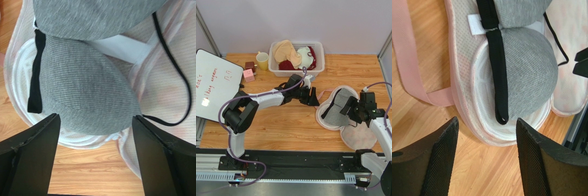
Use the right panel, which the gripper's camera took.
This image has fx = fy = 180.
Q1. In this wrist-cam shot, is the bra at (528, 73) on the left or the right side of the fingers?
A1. right

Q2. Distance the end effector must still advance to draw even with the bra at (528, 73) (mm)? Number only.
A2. 82

